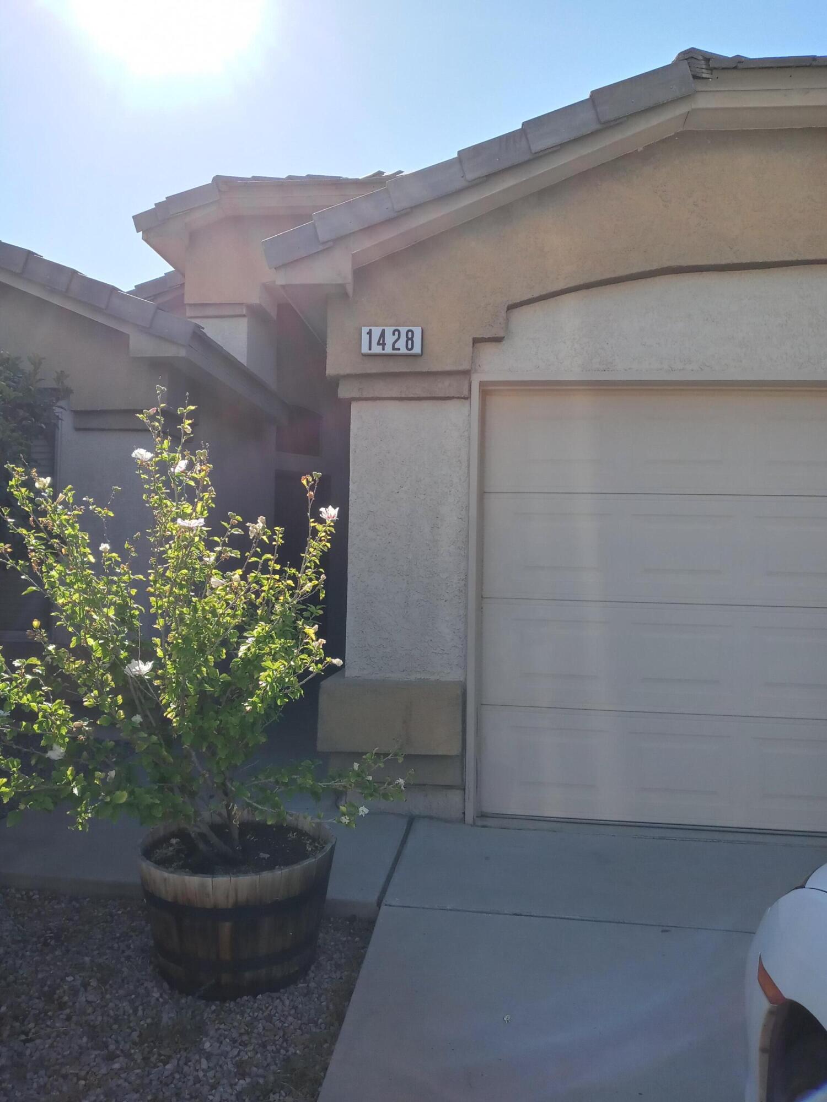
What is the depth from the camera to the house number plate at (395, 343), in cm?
424.6
